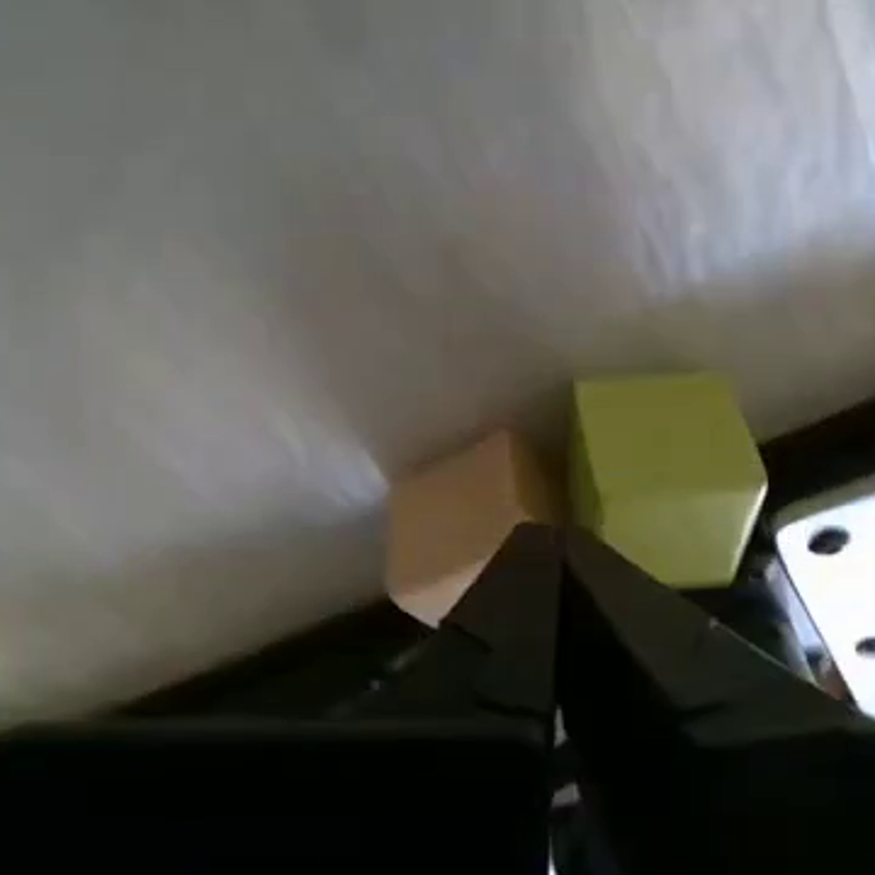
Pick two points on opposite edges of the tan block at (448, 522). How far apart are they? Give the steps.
True size ≈ 3.9 cm
Edges: (384, 583), (529, 447)
Size in the image = √((529 − 384)² + (583 − 447)²) = 199 px
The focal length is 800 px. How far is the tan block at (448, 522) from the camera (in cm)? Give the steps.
Depth = focal length × true size / size in the image = 800 × 3.9 / 199 = 15.7 cm
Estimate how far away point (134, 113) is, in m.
0.11
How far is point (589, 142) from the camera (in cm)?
11.8
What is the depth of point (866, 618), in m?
0.18
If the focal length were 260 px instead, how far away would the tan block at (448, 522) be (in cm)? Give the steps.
Depth = focal length × true size / size in the image = 260 × 3.9 / 199 = 5.1 cm
